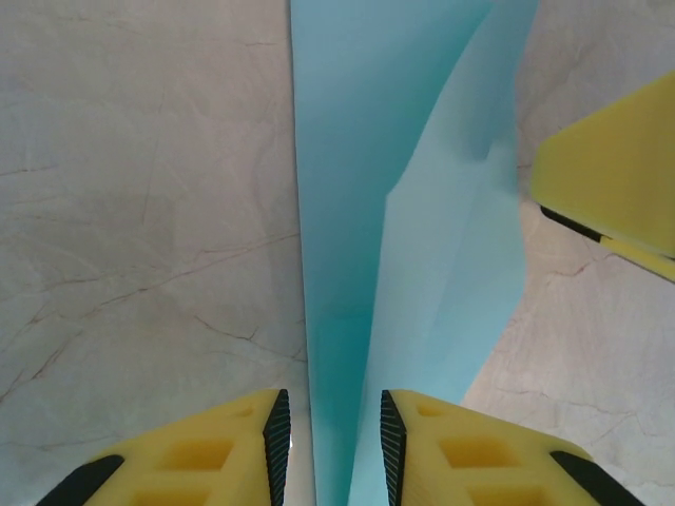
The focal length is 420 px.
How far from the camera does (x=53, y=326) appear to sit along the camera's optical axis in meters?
0.09

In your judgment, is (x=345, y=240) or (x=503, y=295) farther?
(x=503, y=295)

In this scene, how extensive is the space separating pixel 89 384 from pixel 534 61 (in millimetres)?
187

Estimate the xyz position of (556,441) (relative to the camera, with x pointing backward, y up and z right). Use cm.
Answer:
(-6.6, -3.0, 3.6)

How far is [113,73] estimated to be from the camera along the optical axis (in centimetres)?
9.7

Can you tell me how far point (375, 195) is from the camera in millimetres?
131

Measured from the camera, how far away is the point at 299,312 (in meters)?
0.12

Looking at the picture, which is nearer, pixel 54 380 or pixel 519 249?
pixel 54 380

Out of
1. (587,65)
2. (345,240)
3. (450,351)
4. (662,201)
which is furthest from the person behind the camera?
(587,65)

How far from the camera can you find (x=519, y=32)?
6.27 inches

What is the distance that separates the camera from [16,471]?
90mm

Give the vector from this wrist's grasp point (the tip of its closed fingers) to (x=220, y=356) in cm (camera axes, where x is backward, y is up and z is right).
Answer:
(-1.8, 0.8, -3.0)

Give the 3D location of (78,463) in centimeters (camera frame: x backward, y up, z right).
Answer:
(-9.6, -4.9, -5.9)

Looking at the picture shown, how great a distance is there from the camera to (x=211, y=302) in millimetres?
109

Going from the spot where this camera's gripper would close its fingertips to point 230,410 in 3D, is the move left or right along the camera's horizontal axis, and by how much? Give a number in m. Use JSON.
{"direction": "left", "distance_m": 0.020}

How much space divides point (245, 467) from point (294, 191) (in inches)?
3.01

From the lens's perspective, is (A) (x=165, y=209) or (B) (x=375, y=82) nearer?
(A) (x=165, y=209)

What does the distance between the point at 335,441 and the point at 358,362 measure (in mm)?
25

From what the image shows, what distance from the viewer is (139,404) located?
0.333 ft

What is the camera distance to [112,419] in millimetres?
99

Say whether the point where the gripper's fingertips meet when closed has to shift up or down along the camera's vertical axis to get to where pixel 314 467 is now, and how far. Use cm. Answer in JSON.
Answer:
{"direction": "down", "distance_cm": 2.9}

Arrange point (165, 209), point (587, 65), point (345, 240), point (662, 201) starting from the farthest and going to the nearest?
point (587, 65) → point (345, 240) → point (165, 209) → point (662, 201)

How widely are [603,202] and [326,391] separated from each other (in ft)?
0.29

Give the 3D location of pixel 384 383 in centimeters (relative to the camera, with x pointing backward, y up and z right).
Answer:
(-13.5, -4.2, 1.7)

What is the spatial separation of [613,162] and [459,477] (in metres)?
0.07

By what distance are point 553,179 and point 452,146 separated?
0.171 ft

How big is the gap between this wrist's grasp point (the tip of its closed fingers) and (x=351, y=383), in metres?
0.04
